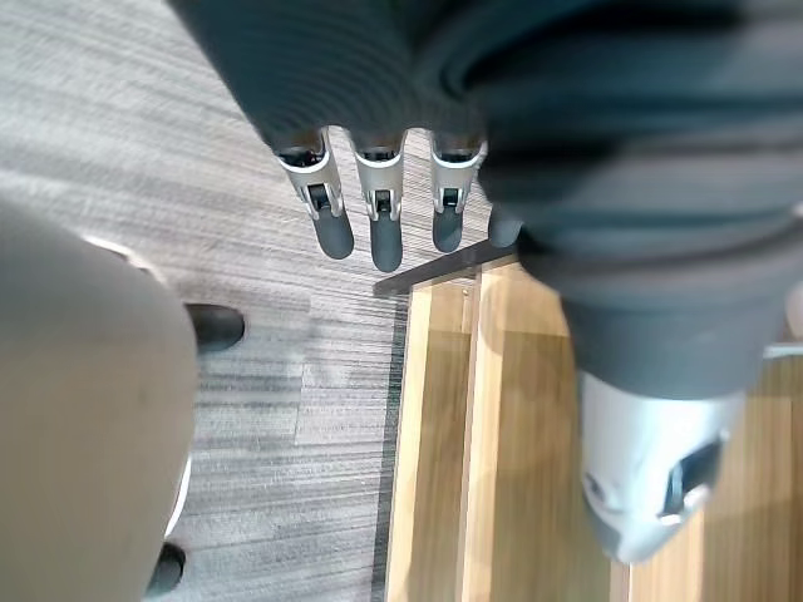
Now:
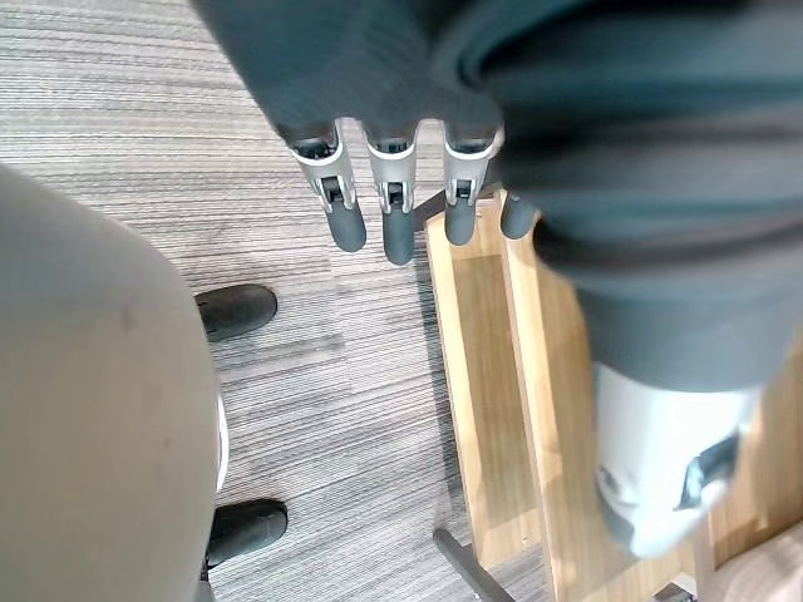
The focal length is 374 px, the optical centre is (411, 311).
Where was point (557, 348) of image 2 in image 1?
[509, 446]
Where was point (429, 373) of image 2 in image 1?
[381, 441]
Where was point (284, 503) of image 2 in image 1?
[185, 554]
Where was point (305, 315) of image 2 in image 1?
[269, 350]
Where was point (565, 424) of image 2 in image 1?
[502, 533]
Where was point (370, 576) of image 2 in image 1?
out of view
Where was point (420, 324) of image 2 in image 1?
[385, 386]
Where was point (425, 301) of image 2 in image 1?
[395, 364]
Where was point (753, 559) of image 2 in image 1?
out of view
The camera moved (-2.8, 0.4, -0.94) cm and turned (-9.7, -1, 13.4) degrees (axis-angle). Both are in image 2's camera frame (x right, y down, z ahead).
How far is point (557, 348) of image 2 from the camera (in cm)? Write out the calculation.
In image 1: (509, 446)
Lens distortion: small
Corrected for the turn = (509, 446) rotated by (9.7, 1, -13.4) degrees = (532, 353)
Shift in x = 532 - 557 = -25 px
Pixels from centre = 532 - 411 = 121 px
Depth = (focal length · move right - pixels from centre · move ahead) / shift = (374 · (-2.8) - 121 · (-0.94)) / (-25) = (-1047.2 - (-113.74)) / (-25) = -933.46 / (-25) = 37.3 cm
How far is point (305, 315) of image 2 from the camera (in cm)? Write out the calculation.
In image 1: (269, 350)
Lens distortion: small
Corrected for the turn = (269, 350) rotated by (9.7, 1, -13.4) degrees = (283, 318)
Shift in x = 283 - 305 = -22 px
Pixels from centre = 283 - 411 = -128 px
Depth = (focal length · move right - pixels from centre · move ahead) / shift = (374 · (-2.8) - (-128) · (-0.94)) / (-22) = (-1047.2 - 120.32) / (-22) = -1167.52 / (-22) = 53.1 cm
